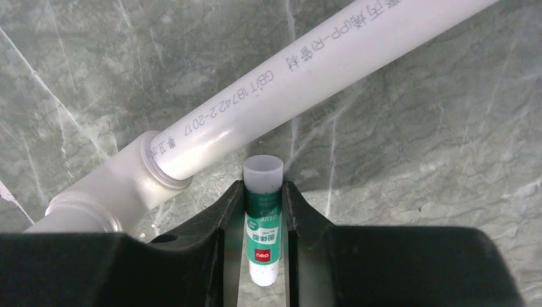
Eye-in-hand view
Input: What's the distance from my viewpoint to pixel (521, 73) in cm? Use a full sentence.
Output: Judging by eye, pixel (521, 73) is 11.4 cm from the camera.
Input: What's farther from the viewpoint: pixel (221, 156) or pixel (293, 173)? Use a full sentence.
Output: Between pixel (221, 156) and pixel (293, 173), the one lying at greater depth is pixel (293, 173).
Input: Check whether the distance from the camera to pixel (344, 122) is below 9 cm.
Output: no
